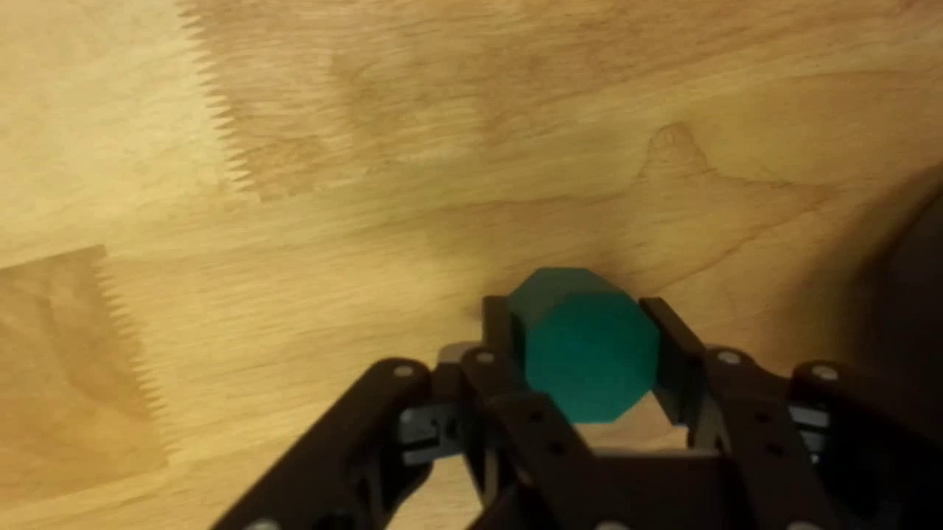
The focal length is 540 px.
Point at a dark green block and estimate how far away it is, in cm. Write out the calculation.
Location: (589, 357)
Edge pixels: (528, 278), (634, 405)
Size in pixels = sqrt((634 - 528)^2 + (405 - 278)^2) = 165 px
Actual size: about 5.0 cm
Depth = focal length * actual size / size in pixels = 540 * 5.0 / 165 = 16.4 cm
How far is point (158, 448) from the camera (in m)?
0.181
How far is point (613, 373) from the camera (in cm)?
15.0
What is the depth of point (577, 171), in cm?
17.4
